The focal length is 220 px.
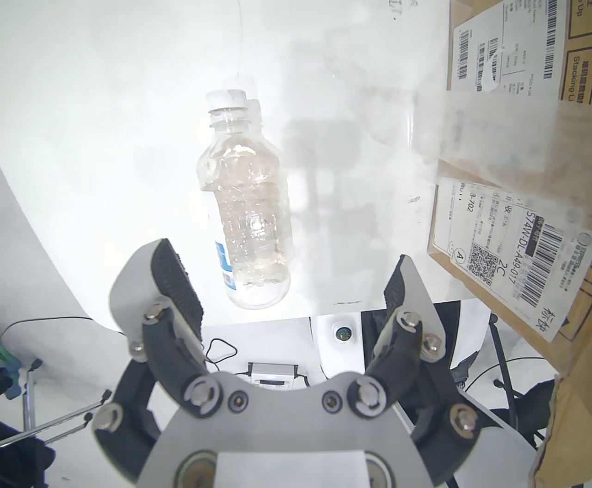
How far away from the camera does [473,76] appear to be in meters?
0.149

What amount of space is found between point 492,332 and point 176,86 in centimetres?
169.6

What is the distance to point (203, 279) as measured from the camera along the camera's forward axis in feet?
0.879

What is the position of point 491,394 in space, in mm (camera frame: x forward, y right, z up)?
(1546, 1563, -1138)

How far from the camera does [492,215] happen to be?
0.503 feet

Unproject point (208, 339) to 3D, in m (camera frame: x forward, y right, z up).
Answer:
(1.162, -0.423, -0.498)

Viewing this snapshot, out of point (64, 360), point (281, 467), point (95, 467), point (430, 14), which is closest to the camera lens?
point (281, 467)

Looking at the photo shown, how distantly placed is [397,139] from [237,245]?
17.7cm

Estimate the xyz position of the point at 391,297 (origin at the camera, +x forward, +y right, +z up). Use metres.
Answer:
(0.110, 0.052, -0.026)

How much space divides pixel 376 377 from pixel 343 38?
0.757ft

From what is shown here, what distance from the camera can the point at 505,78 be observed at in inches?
4.85

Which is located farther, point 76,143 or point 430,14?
point 76,143

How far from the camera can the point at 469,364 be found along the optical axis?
31.94 inches

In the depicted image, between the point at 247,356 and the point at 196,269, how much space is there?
114.4 centimetres

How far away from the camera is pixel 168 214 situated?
9.09 inches

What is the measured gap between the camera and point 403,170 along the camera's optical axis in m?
0.216

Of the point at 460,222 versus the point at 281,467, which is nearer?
the point at 281,467

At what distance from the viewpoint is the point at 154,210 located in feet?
0.750

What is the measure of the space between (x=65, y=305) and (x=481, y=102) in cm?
157.3

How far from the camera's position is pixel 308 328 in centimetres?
114.6

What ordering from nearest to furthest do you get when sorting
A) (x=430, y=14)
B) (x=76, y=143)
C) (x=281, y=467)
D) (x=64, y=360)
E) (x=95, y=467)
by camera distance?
(x=281, y=467) → (x=430, y=14) → (x=76, y=143) → (x=64, y=360) → (x=95, y=467)

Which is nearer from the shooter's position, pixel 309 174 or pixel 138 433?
pixel 138 433

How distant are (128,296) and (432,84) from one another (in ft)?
0.878
